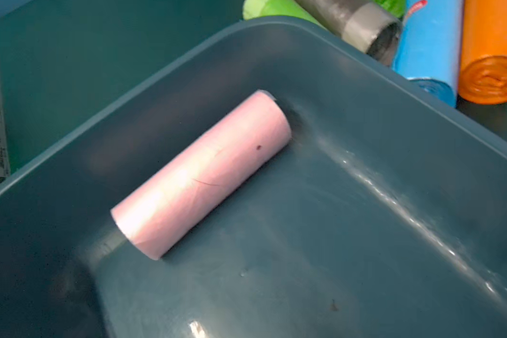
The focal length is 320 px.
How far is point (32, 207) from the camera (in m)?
0.203
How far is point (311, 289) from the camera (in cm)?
20.0
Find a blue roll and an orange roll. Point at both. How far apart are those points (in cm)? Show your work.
Blue roll: at (426, 62), depth ≈ 22.1 cm
Orange roll: at (496, 64), depth ≈ 21.9 cm
Gap in the image plane ≈ 4.7 cm
Depth gap = 22.1 - 21.9 = 0.2 cm
Total distance = √(gap in the image plane² + depth gap²) = √(4.7² + 0.2²) = 4.7 cm
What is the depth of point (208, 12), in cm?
36.0
